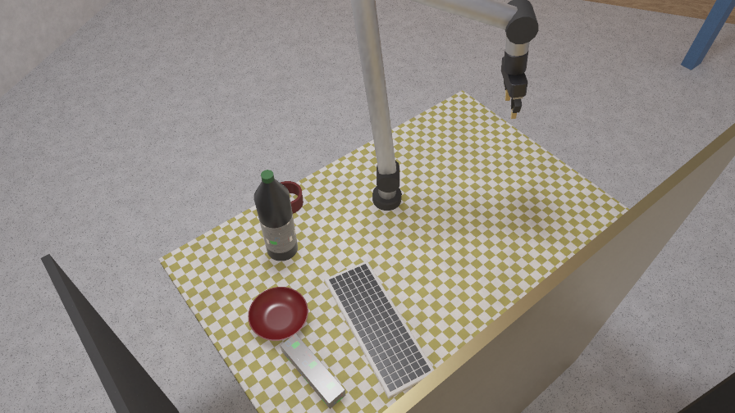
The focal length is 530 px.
In the depth comparison of the bottle @ [276, 217] and the spot at [522, 29], the closer one is the spot at [522, 29].
Along the camera's viewing axis, the keyboard @ [379, 329] is one hundred thirty-four centimetres out.
Between the spot at [268, 319] and the spot at [540, 317], the object deeper in the scene is the spot at [268, 319].
From the look of it, the box @ [312, 370] is one hundred twenty-five centimetres from the camera.
